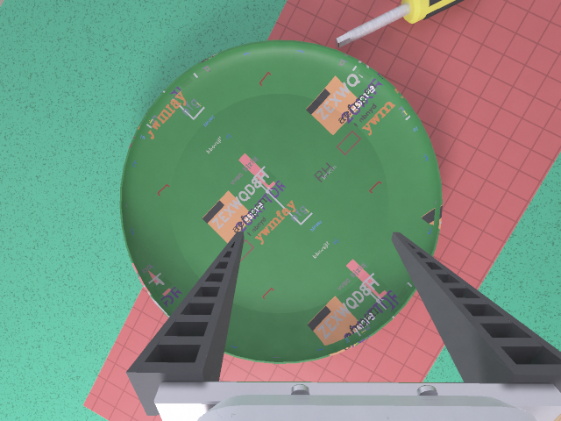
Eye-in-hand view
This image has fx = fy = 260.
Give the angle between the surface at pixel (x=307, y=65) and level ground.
25 degrees
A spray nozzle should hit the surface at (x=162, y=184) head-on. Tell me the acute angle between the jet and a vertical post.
14 degrees
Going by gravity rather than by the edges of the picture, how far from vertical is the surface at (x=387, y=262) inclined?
74 degrees
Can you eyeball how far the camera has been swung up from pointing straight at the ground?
4 degrees
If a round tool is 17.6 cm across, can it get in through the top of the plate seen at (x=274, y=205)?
Yes
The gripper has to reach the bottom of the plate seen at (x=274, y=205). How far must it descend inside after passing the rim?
2.0 cm
